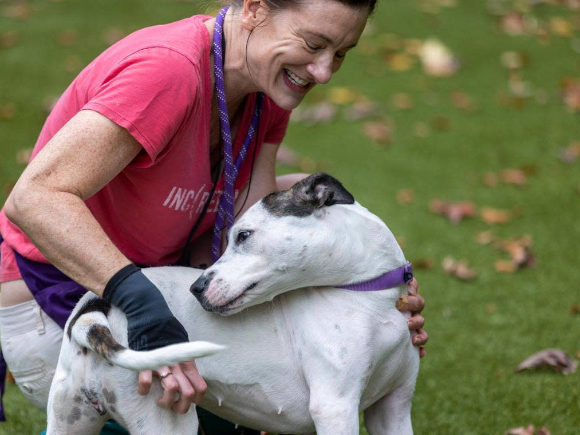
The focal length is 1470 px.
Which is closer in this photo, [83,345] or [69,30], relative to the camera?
[83,345]

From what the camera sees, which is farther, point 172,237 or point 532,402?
point 532,402

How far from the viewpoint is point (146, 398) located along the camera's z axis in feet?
13.3

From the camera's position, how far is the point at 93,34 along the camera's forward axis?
15.1 metres

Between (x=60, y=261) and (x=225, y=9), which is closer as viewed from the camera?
(x=60, y=261)

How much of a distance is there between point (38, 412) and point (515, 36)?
1084 cm

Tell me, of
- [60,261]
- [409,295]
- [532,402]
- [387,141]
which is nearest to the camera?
[60,261]

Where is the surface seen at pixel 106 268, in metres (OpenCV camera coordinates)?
(-0.49, 0.13, 3.92)

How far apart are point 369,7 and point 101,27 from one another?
11.3 m

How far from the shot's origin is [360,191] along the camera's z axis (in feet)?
34.9

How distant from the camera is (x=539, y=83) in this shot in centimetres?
1414

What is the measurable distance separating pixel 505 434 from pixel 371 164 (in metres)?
5.91

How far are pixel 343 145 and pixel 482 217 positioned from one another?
2214 millimetres

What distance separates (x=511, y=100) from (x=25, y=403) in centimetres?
804

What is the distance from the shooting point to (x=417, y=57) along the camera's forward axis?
15.1m

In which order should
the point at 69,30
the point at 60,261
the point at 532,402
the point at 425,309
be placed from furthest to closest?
the point at 69,30 > the point at 425,309 > the point at 532,402 > the point at 60,261

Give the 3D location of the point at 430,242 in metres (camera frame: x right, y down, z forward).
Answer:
(0.90, 0.16, 9.44)

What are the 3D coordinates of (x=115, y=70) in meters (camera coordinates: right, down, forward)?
(-0.50, -0.42, 4.19)

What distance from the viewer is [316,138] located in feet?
40.3

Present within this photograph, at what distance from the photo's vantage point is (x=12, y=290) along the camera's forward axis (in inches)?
199

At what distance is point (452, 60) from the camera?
1477 cm

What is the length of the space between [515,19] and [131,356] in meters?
13.5

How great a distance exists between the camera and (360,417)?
620 cm
